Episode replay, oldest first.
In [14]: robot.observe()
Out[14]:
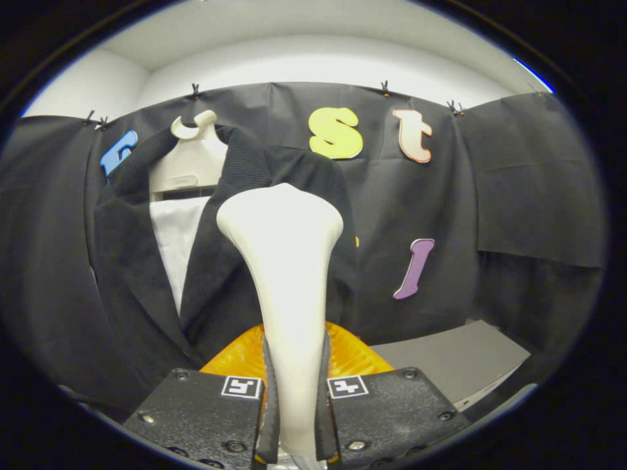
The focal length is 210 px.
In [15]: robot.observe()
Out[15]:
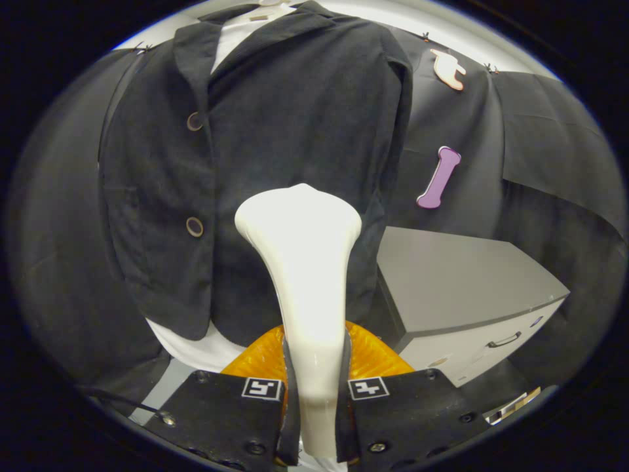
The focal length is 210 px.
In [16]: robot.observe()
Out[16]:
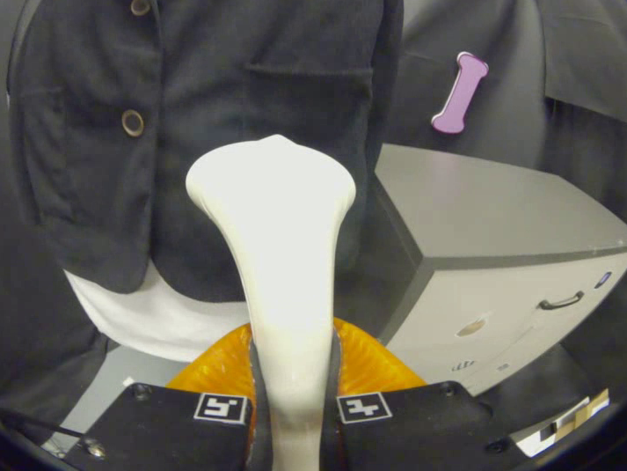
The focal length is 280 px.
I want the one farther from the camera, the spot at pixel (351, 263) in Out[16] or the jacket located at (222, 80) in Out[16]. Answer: spot at pixel (351, 263) in Out[16]
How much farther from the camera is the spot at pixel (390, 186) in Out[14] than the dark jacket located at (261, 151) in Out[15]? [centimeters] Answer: 52.3
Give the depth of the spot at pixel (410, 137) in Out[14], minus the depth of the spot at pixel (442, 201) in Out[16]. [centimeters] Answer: 40.0
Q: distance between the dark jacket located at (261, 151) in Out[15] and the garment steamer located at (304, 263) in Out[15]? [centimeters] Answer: 13.5
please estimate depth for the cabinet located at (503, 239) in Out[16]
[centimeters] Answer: 22.1
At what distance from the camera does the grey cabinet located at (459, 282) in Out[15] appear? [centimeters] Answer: 25.9
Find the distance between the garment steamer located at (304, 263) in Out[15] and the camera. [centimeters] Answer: 12.6
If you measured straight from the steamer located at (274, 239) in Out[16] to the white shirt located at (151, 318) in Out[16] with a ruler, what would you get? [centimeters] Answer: 26.4
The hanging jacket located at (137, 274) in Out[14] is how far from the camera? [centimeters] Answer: 18.4
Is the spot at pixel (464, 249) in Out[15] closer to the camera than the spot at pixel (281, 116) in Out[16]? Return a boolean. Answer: false
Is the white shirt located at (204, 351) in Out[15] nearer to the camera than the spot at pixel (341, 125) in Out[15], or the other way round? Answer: spot at pixel (341, 125) in Out[15]
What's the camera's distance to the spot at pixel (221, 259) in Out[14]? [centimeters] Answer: 20.1
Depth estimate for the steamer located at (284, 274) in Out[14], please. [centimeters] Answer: 12.0
